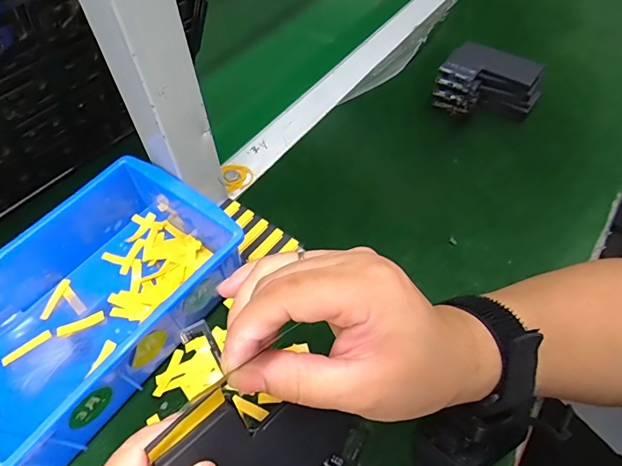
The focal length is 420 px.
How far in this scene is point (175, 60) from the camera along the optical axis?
27.3 cm

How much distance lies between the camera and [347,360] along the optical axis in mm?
175

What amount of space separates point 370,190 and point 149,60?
0.219 meters

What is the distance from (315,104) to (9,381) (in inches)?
14.93

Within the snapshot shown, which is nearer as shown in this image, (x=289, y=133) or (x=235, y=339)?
(x=235, y=339)

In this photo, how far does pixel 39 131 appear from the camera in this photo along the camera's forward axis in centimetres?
34.5

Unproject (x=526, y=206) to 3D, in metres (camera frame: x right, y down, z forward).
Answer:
(0.194, -0.024, 0.380)

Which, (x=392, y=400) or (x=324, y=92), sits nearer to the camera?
(x=392, y=400)

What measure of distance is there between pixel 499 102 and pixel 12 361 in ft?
1.600

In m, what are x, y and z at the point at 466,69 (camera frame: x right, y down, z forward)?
(0.158, -0.166, 0.430)

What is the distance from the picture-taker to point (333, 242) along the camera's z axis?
0.377 metres

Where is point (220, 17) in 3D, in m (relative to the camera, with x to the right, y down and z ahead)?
(-0.330, -0.785, 1.531)

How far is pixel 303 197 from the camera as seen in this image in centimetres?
40.0

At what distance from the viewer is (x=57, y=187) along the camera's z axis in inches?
16.51

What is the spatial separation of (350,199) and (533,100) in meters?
0.218

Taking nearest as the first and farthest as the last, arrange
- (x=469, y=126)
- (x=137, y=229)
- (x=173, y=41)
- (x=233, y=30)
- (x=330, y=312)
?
(x=330, y=312) < (x=173, y=41) < (x=137, y=229) < (x=469, y=126) < (x=233, y=30)

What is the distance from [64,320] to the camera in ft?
1.062

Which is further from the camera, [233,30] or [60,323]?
[233,30]

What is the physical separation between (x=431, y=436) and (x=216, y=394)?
0.405 feet

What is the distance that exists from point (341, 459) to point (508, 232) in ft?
0.786

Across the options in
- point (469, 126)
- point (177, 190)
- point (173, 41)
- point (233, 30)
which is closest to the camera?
point (173, 41)

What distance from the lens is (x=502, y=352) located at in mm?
203

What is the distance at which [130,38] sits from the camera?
24.0 centimetres
